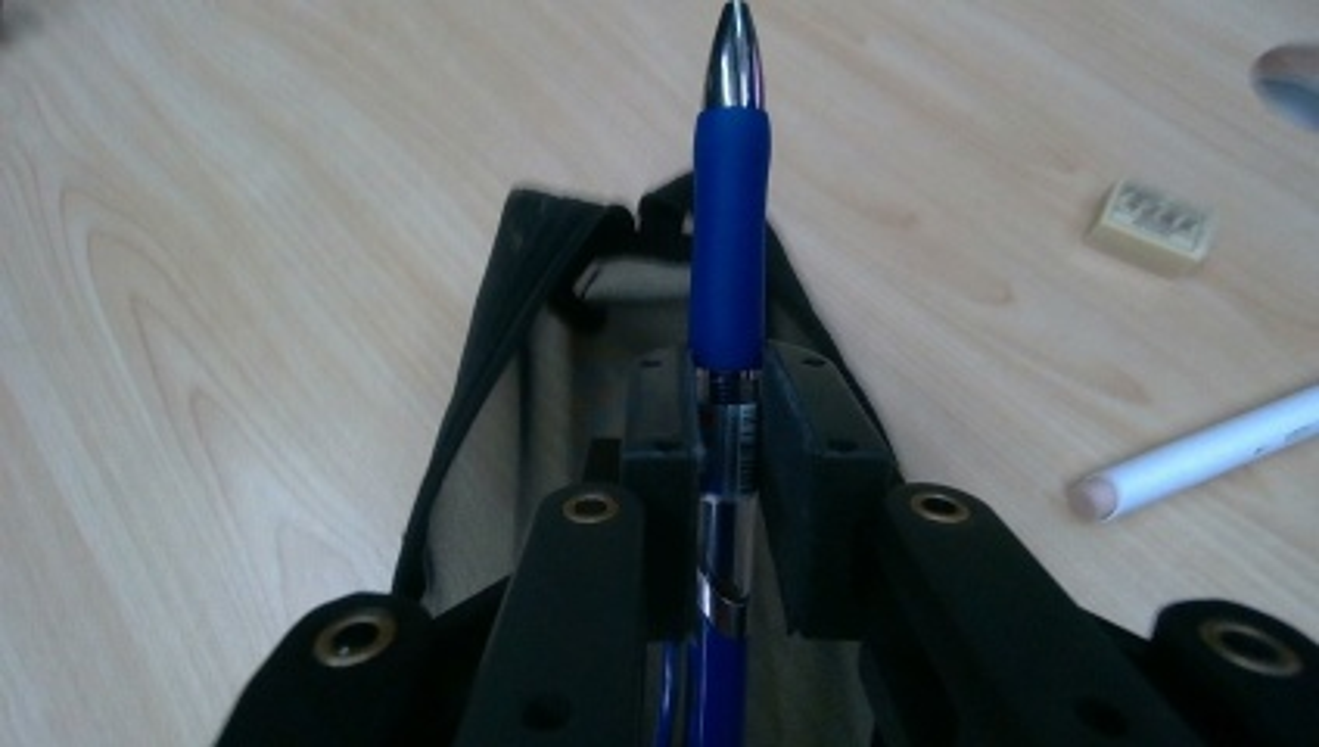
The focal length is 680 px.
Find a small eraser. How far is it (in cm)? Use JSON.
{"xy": [1152, 228], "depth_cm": 22.2}
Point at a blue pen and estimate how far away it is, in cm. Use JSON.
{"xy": [726, 319], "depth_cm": 9.7}
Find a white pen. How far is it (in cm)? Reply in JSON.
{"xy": [1115, 490], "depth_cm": 18.6}
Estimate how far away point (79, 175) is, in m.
0.263
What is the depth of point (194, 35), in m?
0.296
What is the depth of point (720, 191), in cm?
9.7
